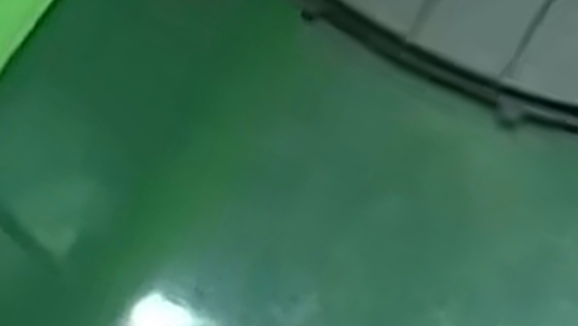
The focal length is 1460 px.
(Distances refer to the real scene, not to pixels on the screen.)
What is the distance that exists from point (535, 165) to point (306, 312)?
1.96 inches

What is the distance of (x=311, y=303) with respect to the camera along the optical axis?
0.880 ft

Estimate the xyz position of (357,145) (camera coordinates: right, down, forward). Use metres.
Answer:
(0.013, -0.003, 0.275)

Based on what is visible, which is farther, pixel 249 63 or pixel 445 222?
pixel 249 63

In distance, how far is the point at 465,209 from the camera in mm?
266

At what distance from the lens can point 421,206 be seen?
26.8cm

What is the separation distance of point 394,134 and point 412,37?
0.061 ft

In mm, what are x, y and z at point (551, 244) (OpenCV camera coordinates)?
(47, 15, 261)

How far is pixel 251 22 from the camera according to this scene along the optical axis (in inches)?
13.85

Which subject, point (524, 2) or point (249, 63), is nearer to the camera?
point (524, 2)

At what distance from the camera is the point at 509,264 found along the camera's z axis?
0.261 m

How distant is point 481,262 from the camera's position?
262 millimetres

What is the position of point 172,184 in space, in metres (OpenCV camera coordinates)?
(-0.029, 0.005, 0.365)

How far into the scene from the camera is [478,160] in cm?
26.9

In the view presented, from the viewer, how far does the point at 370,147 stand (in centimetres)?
27.4

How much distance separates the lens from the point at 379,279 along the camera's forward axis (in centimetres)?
26.5

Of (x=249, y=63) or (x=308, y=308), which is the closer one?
(x=308, y=308)

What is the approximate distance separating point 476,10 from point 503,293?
0.053 meters

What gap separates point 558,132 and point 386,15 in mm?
39

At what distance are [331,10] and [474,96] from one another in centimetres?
3.2
